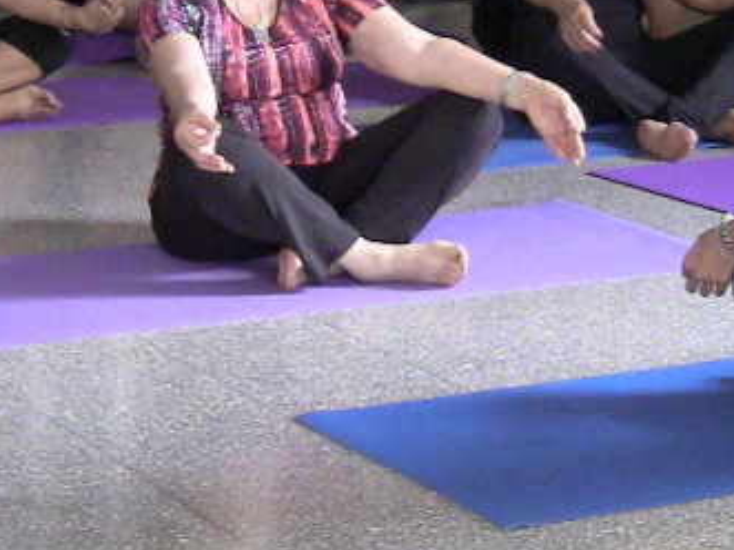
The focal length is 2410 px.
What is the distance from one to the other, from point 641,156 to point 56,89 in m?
1.71

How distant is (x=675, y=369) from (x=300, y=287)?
82 centimetres

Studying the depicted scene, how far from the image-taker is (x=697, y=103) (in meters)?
5.64

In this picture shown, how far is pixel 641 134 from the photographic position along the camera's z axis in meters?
5.50

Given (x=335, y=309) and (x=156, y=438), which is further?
(x=335, y=309)

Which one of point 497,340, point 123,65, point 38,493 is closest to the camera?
point 38,493

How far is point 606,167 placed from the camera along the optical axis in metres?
5.40

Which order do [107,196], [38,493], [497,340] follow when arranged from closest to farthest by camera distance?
[38,493]
[497,340]
[107,196]

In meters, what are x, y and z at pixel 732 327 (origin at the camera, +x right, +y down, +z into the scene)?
(0.62, 0.09, 4.05)

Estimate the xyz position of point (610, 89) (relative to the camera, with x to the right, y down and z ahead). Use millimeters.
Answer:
(571, -433, 5626)

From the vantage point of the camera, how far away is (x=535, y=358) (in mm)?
3858

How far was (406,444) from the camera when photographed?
11.2ft

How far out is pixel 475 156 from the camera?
4.33 m

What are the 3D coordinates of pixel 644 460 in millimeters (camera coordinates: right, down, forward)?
(382, 255, 3324)

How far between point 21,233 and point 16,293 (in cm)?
50

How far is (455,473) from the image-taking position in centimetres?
328

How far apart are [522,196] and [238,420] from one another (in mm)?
1699

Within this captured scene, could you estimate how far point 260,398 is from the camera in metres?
3.66

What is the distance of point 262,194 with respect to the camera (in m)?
4.16

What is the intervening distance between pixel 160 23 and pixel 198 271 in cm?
48

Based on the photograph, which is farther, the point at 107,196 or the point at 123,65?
the point at 123,65

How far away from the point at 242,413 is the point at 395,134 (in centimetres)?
94

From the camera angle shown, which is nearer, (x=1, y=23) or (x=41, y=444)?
(x=41, y=444)
